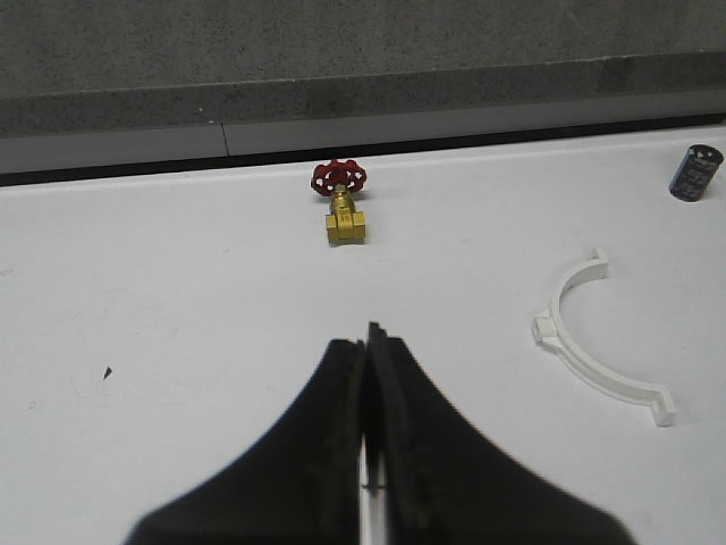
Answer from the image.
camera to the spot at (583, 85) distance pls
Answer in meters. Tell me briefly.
From where the picture was taken, the spot at (583, 85) is about 0.541m away.
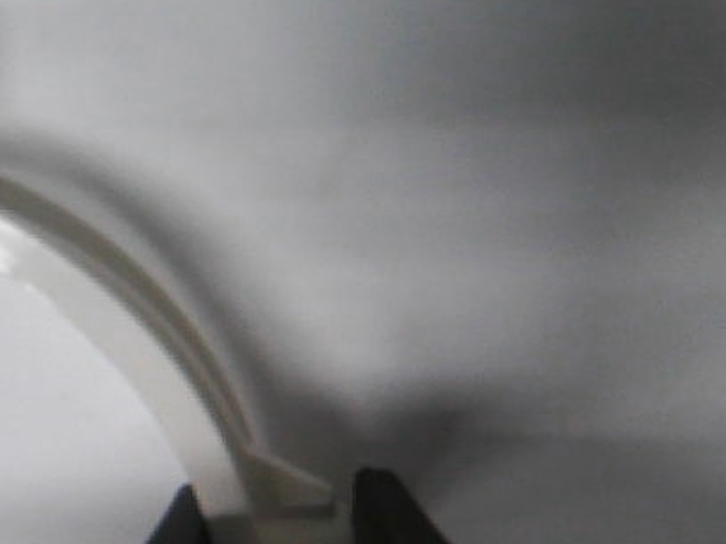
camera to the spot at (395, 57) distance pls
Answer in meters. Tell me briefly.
From where the picture was taken, the spot at (395, 57) is about 0.119m away.
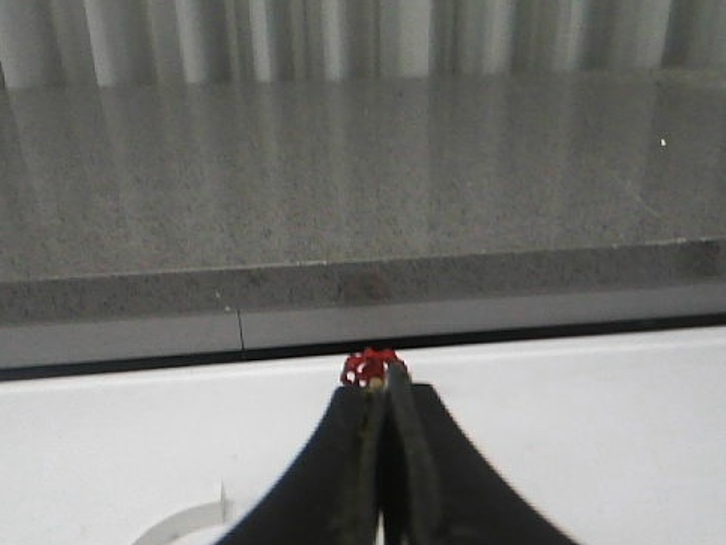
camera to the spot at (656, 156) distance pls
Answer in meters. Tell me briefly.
From where the picture was taken, the spot at (656, 156) is about 0.768m away.
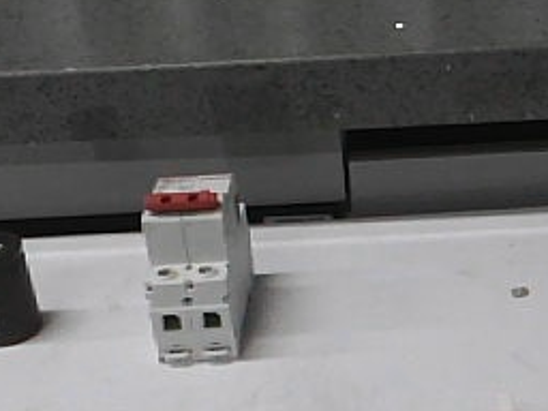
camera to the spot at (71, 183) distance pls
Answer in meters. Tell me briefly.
From where the picture was taken, the spot at (71, 183) is about 0.595m away.
